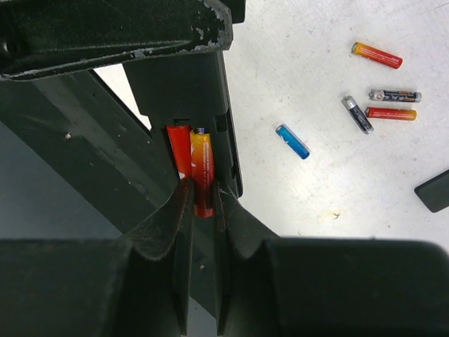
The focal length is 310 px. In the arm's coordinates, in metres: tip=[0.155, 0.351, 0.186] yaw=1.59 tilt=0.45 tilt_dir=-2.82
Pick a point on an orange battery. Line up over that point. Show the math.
Orange battery: pixel (201, 169)
Spot straight below the gripper: (231, 86)
Error right in the image ≈ 0.000 m
Error up in the image ≈ 0.011 m (measured in the arm's xy plane; from this camera angle, the point appears below the landing spot)
Image right, in the arm's axes = (cos(yaw), sin(yaw)) = (cos(1.59), sin(1.59)) = (-0.019, 1.000)
Image up, in the arm's axes = (-sin(yaw), cos(yaw)) = (-1.000, -0.019)
Move = error right * image right + error up * image up = 0.000 * (-0.019, 1.000) + 0.011 * (-1.000, -0.019) = (-0.011, 0.000) m
Target = tip + move = (0.155, 0.351) + (-0.011, 0.000) = (0.144, 0.351) m
Distance to move = sqrt((-0.011)^2 + 0.000^2) = 0.011 m
Already lined up (within 0.02 m)? 0.011 < 0.02, so yes
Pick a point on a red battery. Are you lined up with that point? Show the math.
Red battery: pixel (177, 154)
Spot straight below the gripper: (231, 86)
Error right in the image ≈ -0.011 m
Error up in the image ≈ 0.017 m (measured in the arm's xy plane; from this camera angle, the point appears below the landing spot)
Image right, in the arm's axes = (cos(yaw), sin(yaw)) = (cos(1.59), sin(1.59)) = (-0.019, 1.000)
Image up, in the arm's axes = (-sin(yaw), cos(yaw)) = (-1.000, -0.019)
Move = error right * image right + error up * image up = -0.011 * (-0.019, 1.000) + 0.017 * (-1.000, -0.019) = (-0.017, -0.011) m
Target = tip + move = (0.155, 0.351) + (-0.017, -0.011) = (0.138, 0.340) m
Distance to move = sqrt((-0.017)^2 + (-0.011)^2) = 0.02025 m
Lined up (within 0.02 m)? 0.02025 >= 0.02, so no
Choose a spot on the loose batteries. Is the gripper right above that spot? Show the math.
Loose batteries: pixel (377, 55)
Spot straight below the gripper: (231, 86)
Error right in the image ≈ 0.127 m
Error up in the image ≈ 0.038 m
Image right, in the arm's axes = (cos(yaw), sin(yaw)) = (cos(1.59), sin(1.59)) = (-0.019, 1.000)
Image up, in the arm's axes = (-sin(yaw), cos(yaw)) = (-1.000, -0.019)
Move = error right * image right + error up * image up = 0.127 * (-0.019, 1.000) + 0.038 * (-1.000, -0.019) = (-0.040, 0.126) m
Target = tip + move = (0.155, 0.351) + (-0.040, 0.126) = (0.115, 0.477) m
Distance to move = sqrt((-0.040)^2 + 0.126^2) = 0.132 m
Lined up (within 0.02 m)? 0.132 >= 0.02, so no
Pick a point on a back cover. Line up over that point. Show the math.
Back cover: pixel (442, 186)
Spot straight below the gripper: (231, 86)
Error right in the image ≈ 0.224 m
Error up in the image ≈ -0.094 m
Image right, in the arm's axes = (cos(yaw), sin(yaw)) = (cos(1.59), sin(1.59)) = (-0.019, 1.000)
Image up, in the arm's axes = (-sin(yaw), cos(yaw)) = (-1.000, -0.019)
Move = error right * image right + error up * image up = 0.224 * (-0.019, 1.000) + (-0.094) * (-1.000, -0.019) = (0.090, 0.226) m
Target = tip + move = (0.155, 0.351) + (0.090, 0.226) = (0.245, 0.577) m
Distance to move = sqrt(0.090^2 + 0.226^2) = 0.243 m
Already lined up (within 0.02 m)? 0.243 >= 0.02, so no
